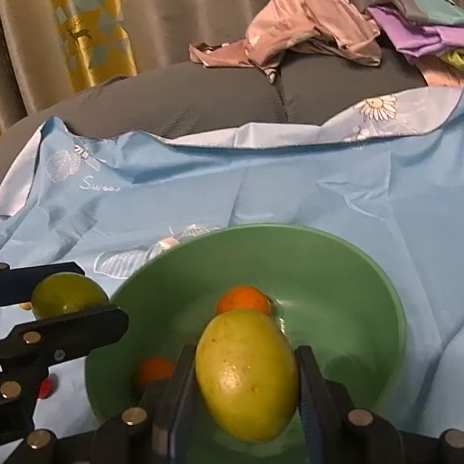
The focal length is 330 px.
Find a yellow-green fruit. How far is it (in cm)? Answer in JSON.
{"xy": [246, 383], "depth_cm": 9.1}
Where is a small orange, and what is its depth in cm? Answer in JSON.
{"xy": [244, 299], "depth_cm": 26.1}
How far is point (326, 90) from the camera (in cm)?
49.2
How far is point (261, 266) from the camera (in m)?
0.28
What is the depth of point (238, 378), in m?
0.09
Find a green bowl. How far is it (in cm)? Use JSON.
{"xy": [355, 266], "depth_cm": 22.6}
